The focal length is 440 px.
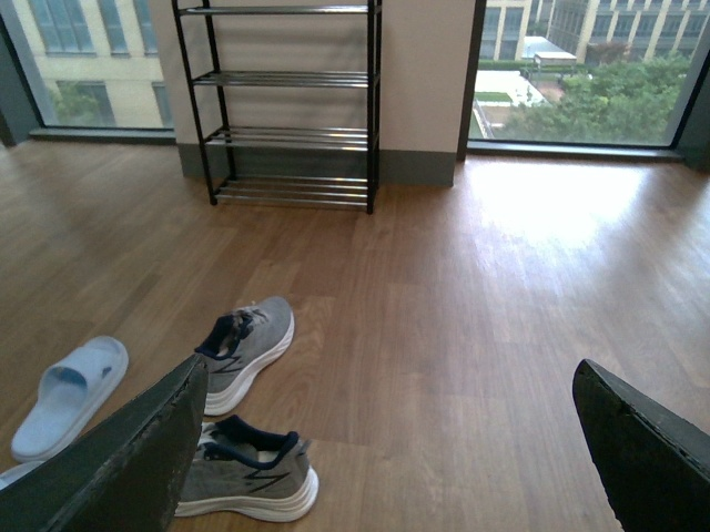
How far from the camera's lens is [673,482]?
7.1 centimetres

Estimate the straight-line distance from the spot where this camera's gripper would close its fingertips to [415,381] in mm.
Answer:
678

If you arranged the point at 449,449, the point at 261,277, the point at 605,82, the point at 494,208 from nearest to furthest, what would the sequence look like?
1. the point at 449,449
2. the point at 261,277
3. the point at 494,208
4. the point at 605,82

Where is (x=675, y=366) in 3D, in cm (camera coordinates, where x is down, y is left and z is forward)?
(16.8, -56.4, 77.1)

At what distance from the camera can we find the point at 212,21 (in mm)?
1216

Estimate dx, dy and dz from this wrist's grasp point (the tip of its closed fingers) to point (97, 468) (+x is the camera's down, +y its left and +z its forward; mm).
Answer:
(6, 46, -36)

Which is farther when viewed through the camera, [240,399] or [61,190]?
[61,190]

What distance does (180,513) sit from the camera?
0.547m

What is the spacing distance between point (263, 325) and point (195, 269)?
377mm

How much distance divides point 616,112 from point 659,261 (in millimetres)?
920

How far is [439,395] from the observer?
28.62 inches

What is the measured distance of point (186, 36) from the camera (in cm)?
123.6

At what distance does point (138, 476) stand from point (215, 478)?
1.734ft

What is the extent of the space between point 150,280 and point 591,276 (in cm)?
101.9

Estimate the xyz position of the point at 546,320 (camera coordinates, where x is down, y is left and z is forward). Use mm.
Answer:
(100, -383, 884)

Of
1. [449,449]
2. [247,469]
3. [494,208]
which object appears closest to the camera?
[247,469]

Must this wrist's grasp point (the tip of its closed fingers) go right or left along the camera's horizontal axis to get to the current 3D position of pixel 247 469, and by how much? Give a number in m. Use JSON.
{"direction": "left", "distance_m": 0.137}

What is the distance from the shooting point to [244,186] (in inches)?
57.18

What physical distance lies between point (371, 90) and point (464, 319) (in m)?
0.680

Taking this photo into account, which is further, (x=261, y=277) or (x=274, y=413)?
(x=261, y=277)

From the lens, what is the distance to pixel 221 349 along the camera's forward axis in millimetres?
704

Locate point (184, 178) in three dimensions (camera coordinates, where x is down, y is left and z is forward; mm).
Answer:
(-326, 601, 1551)

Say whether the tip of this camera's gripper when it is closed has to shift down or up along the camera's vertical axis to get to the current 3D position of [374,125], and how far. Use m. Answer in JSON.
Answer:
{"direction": "up", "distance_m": 0.437}

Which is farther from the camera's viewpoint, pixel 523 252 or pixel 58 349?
pixel 523 252

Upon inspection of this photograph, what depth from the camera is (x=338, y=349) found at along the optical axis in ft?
2.685

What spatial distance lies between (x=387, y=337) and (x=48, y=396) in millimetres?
574

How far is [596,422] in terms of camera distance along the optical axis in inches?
3.50
